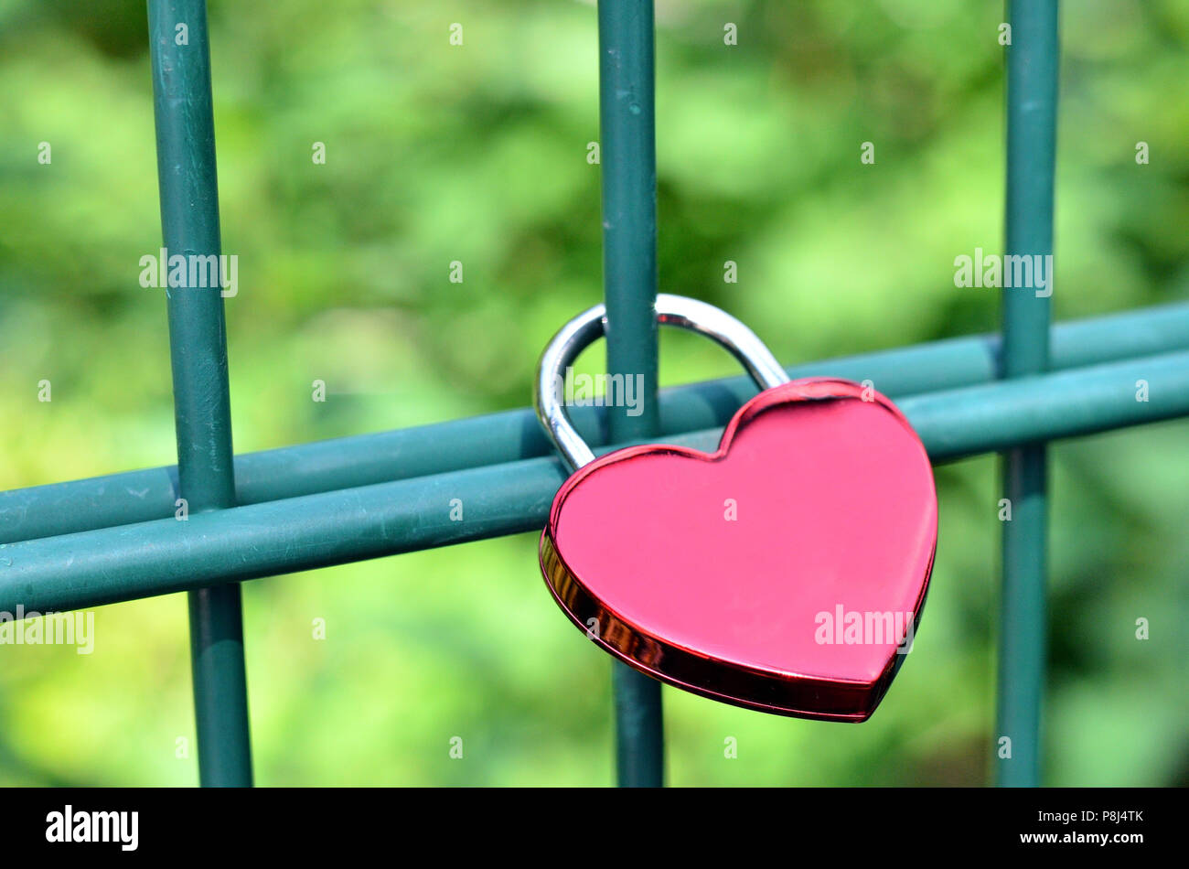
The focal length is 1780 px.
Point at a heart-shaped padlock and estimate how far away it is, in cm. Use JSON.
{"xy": [747, 536], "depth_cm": 19.8}
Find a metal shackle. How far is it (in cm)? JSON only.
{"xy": [666, 316], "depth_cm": 21.9}
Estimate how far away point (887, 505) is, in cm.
20.4
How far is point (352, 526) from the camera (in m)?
0.198
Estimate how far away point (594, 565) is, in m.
0.192
